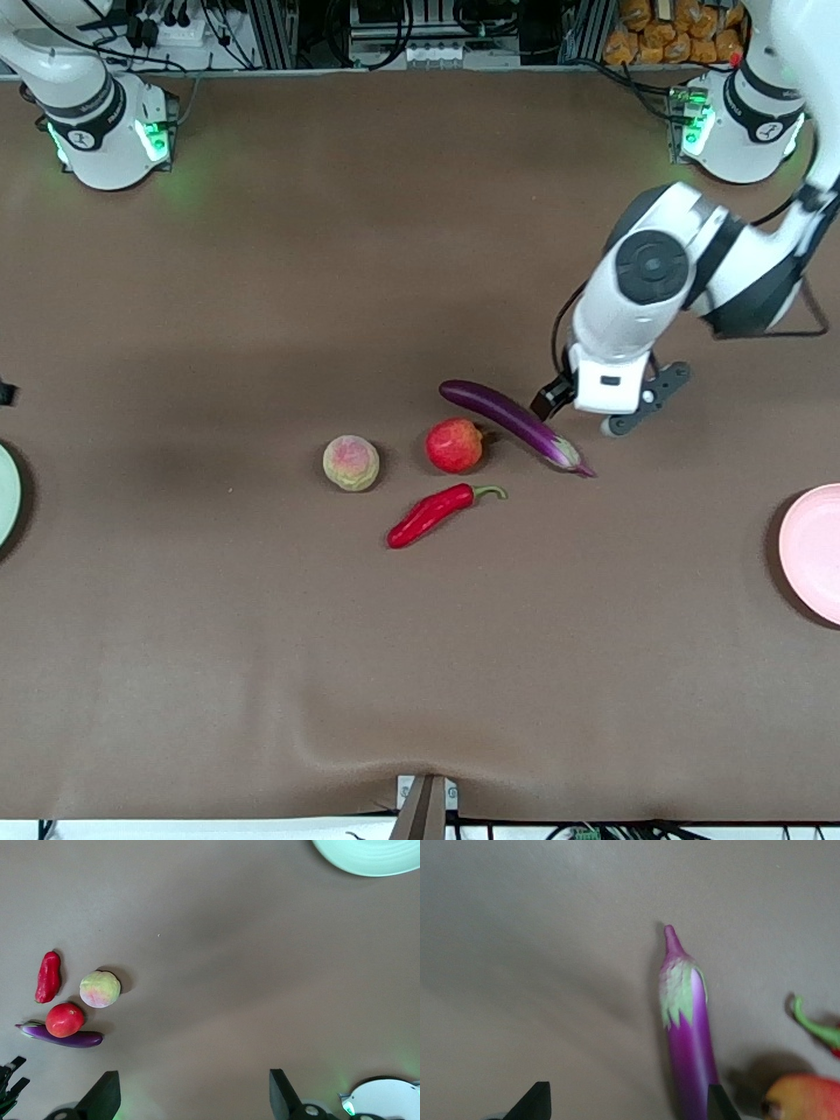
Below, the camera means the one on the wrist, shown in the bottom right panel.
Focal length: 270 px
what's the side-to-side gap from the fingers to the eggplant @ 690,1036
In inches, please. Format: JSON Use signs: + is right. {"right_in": 1.7}
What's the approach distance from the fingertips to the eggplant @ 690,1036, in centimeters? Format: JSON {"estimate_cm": 4.5}
